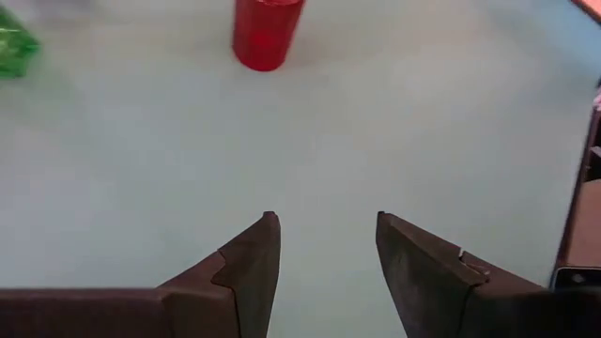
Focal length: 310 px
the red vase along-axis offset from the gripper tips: 17.7 cm.
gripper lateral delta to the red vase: Left 4.1 cm.
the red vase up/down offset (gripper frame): Up 8.8 cm.
